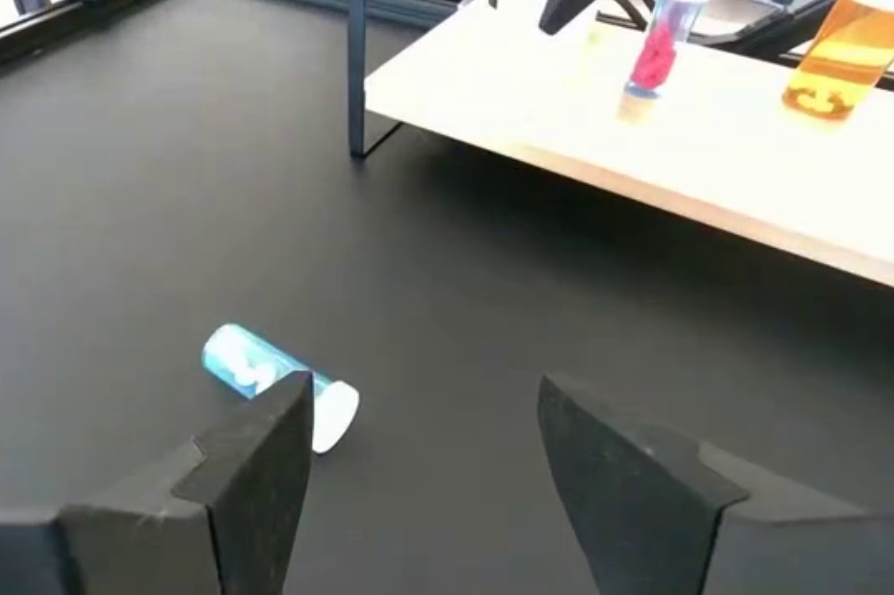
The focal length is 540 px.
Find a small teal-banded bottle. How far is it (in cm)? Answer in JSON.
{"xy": [248, 363], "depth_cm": 21.0}
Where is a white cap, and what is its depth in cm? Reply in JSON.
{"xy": [336, 403], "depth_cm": 19.8}
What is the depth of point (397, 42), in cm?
46.4
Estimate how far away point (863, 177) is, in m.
0.277
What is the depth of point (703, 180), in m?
0.269
